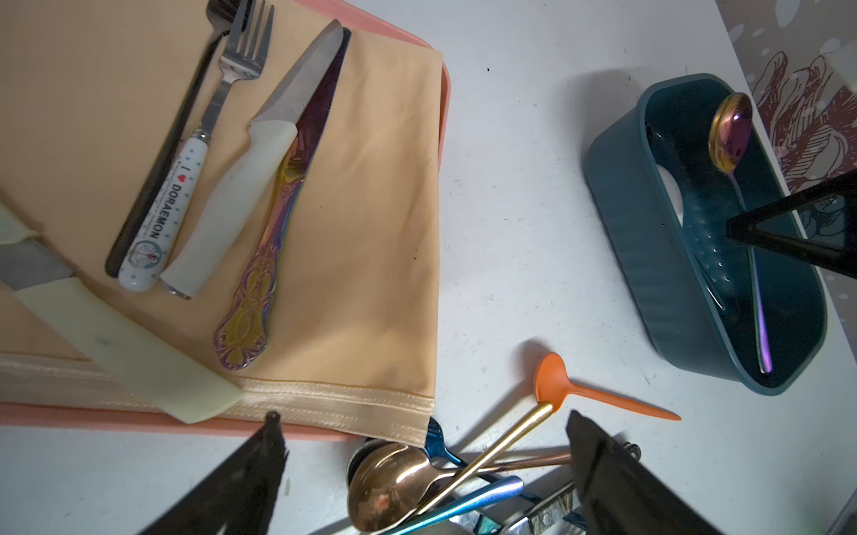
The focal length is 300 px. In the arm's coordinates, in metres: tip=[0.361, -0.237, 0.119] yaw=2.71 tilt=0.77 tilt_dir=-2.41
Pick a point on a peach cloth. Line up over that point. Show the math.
Peach cloth: pixel (102, 65)
Spot straight below the gripper: (374, 388)
Gap right in the image ~ -0.155 m
Gap up in the image ~ 0.167 m
Image right, in the arm's axes = (cos(yaw), sin(yaw)) = (cos(2.71), sin(2.71)) = (-0.908, 0.418)
Image up, in the arm's axes = (-sin(yaw), cos(yaw)) = (-0.418, -0.908)
Move = gap right * image right + gap up * image up = -0.155 * (-0.908, 0.418) + 0.167 * (-0.418, -0.908) = (0.071, -0.216) m
Goal = tip + move = (0.361, -0.237) + (0.071, -0.216) = (0.432, -0.453) m
Distance to move = sqrt(0.071**2 + (-0.216)**2) = 0.227 m
Lined up before the move (within 0.02 m)? 0.227 >= 0.02, so no
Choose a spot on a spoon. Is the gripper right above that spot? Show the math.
Spoon: pixel (730, 132)
Spot straight below the gripper: (374, 388)
Gap right in the image ~ 0.265 m
Gap up in the image ~ 0.173 m
Image right, in the arm's axes = (cos(yaw), sin(yaw)) = (cos(2.71), sin(2.71)) = (-0.908, 0.418)
Image up, in the arm's axes = (-sin(yaw), cos(yaw)) = (-0.418, -0.908)
Move = gap right * image right + gap up * image up = 0.265 * (-0.908, 0.418) + 0.173 * (-0.418, -0.908) = (-0.313, -0.046) m
Goal = tip + move = (0.361, -0.237) + (-0.313, -0.046) = (0.048, -0.283) m
Distance to move = sqrt((-0.313)**2 + (-0.046)**2) = 0.316 m
Lined up (within 0.02 m)? 0.316 >= 0.02, so no
